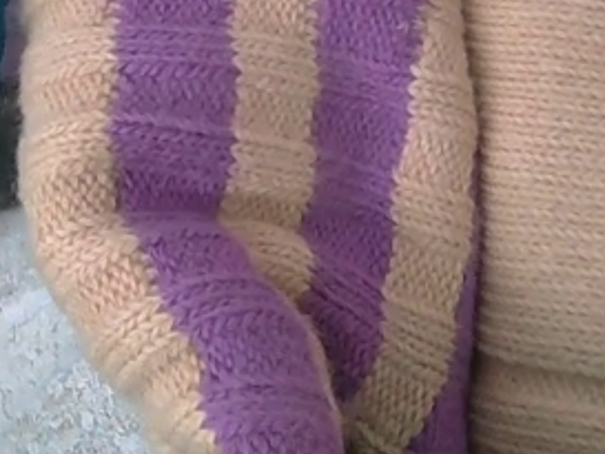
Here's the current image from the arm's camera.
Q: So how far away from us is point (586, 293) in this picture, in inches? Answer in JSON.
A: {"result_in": 3.9}
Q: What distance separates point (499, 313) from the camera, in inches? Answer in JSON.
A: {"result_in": 4.1}
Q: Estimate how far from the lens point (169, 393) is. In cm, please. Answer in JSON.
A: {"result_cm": 8.2}
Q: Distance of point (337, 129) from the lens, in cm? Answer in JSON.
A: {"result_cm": 9.6}
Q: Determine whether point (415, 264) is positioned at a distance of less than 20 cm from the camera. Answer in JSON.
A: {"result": true}
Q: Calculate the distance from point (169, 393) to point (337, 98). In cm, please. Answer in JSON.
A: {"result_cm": 3.7}
